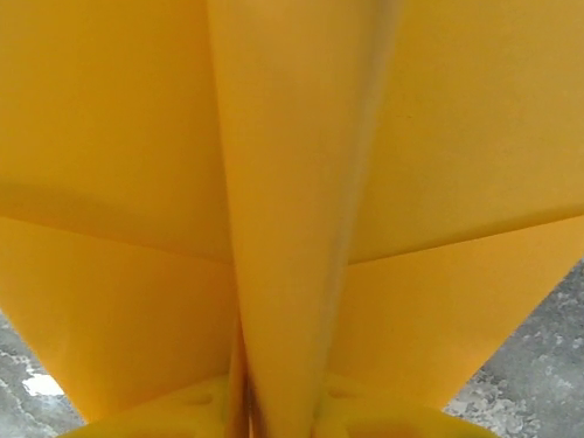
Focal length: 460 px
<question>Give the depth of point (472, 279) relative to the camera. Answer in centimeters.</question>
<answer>7.8 centimeters.</answer>
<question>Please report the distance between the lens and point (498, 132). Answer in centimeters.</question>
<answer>7.5 centimeters.</answer>
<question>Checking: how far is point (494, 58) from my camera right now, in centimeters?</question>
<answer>7.3 centimeters.</answer>
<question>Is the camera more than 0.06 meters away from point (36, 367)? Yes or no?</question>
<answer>Yes.</answer>
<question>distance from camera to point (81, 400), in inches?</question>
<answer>3.2 inches.</answer>
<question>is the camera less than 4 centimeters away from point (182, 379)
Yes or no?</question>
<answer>No.</answer>
